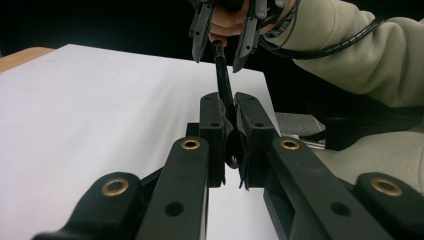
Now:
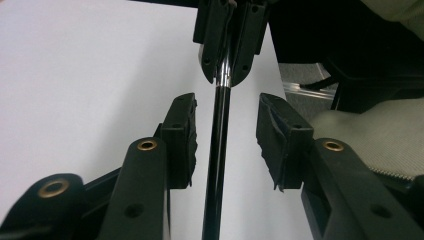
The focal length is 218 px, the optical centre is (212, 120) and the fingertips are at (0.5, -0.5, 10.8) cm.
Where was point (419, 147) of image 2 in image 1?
[393, 168]
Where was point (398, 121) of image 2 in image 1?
[375, 150]
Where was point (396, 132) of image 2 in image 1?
[374, 159]
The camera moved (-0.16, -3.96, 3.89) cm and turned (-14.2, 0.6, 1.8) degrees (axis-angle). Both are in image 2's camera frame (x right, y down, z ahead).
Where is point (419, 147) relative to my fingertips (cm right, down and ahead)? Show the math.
Same point in image 1: (393, 168)
Lens distortion: small
With the camera's turn undone = (393, 168) rotated by (14.2, -0.6, -1.8) degrees = (386, 108)
Shift in y = 108 - 147 = -39 px
Pixels from centre = 108 - 120 = -12 px
Depth = (focal length * move down - pixels from centre * move ahead) / shift = (218 * (-3.96) - (-12) * 3.89) / (-39) = (-863.28 - (-46.68)) / (-39) = -816.6 / (-39) = 20.9 cm
Right of the camera ~ 20.1 cm
Down from the camera ~ 2.7 cm
Offset = (right, down, depth) - fingertips = (20.1, 2.7, 20.9) - (0.5, -0.5, 10.8) = (19.6, 3.2, 10.1) cm
Between the fingers? no
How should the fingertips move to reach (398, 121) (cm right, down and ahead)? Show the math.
Same point in image 1: (375, 150)
Lens distortion: small
With the camera's turn undone = (375, 150) rotated by (14.2, -0.6, -1.8) degrees = (371, 91)
Shift in y = 91 - 121 = -30 px
Pixels from centre = 91 - 120 = -29 px
Depth = (focal length * move down - pixels from centre * move ahead) / shift = (218 * (-3.96) - (-29) * 3.89) / (-30) = (-863.28 - (-112.81)) / (-30) = -750.47 / (-30) = 25.0 cm
Right of the camera ~ 21.7 cm
Down from the camera ~ 0.2 cm
Offset = (right, down, depth) - fingertips = (21.7, 0.2, 25.0) - (0.5, -0.5, 10.8) = (21.2, 0.7, 14.2) cm
Between the fingers? no
